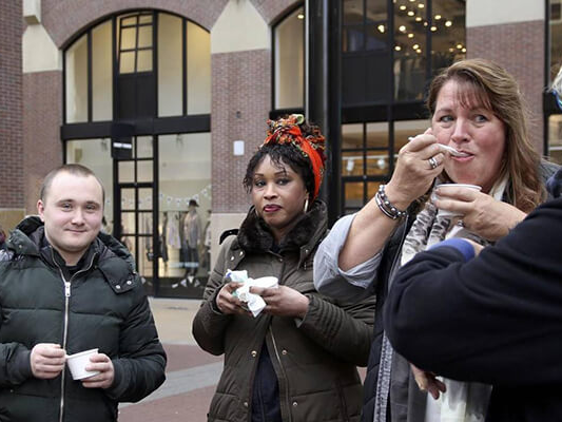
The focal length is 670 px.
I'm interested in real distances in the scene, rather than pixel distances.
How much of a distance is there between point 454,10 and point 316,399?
13.8 metres

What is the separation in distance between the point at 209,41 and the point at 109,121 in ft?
11.7

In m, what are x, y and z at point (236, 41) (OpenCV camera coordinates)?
(-1.10, -4.19, 16.53)

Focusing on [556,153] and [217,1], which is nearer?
[556,153]

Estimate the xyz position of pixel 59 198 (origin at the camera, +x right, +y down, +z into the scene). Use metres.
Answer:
(-0.97, -0.05, 2.94)

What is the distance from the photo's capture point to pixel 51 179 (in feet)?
9.88

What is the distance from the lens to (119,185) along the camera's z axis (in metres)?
18.1

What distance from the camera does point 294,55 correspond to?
16466 mm

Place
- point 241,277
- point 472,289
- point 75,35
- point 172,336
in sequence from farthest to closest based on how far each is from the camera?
point 75,35, point 172,336, point 241,277, point 472,289

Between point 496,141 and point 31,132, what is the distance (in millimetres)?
18909

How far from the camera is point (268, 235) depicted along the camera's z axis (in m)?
3.14

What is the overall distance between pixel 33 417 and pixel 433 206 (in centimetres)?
189

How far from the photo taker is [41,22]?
62.0 ft

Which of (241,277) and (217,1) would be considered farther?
(217,1)

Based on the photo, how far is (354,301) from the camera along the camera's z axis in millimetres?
2366

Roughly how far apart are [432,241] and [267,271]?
4.01 feet

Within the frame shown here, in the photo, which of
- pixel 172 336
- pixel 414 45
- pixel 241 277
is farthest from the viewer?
pixel 414 45

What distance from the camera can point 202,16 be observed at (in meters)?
16.9

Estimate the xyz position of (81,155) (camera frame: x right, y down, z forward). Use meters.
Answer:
(-5.61, -1.56, 18.83)

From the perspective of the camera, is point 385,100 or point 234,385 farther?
point 385,100

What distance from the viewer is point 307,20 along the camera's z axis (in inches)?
158

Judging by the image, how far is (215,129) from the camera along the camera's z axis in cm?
1672

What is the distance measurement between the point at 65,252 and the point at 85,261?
0.31 feet
